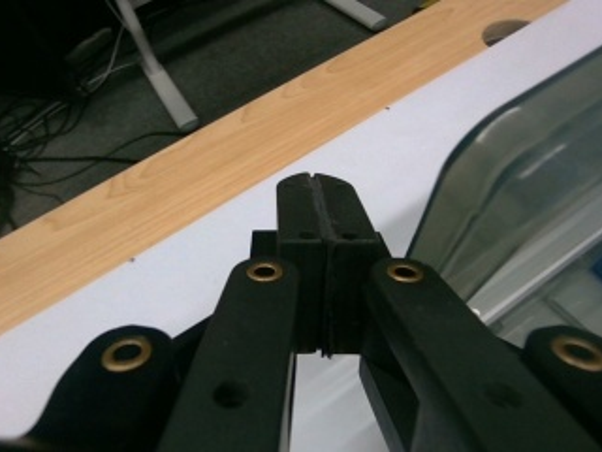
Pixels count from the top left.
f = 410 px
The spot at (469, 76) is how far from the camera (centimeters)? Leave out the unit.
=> 30.2
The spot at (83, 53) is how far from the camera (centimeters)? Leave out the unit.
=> 164.4
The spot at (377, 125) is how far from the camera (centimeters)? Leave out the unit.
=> 28.5
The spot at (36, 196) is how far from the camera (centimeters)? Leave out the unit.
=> 125.0
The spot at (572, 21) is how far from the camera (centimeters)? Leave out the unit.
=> 32.2
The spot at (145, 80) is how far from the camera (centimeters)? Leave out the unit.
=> 152.2
